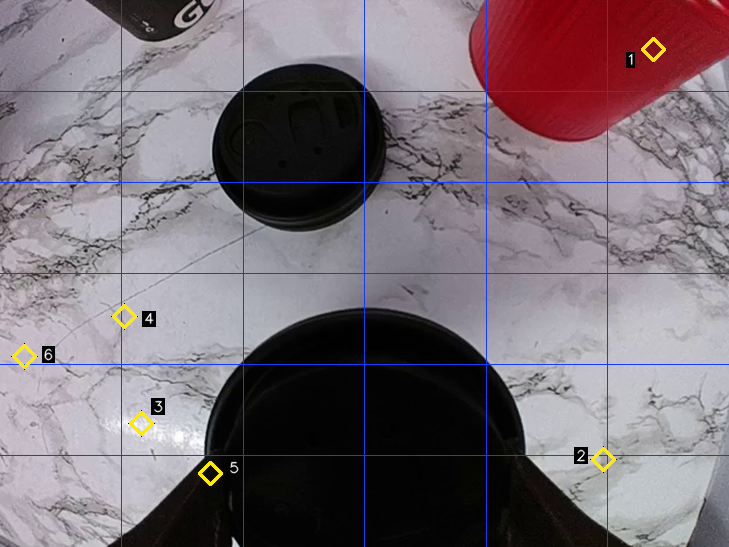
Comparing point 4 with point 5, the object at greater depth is point 4.
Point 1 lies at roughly 3.8 inches from the camera.
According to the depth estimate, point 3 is 8.2 inches from the camera.
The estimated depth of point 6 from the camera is 8.2 inches.
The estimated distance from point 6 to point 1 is 15.1 inches.
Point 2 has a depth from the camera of 8.0 inches.
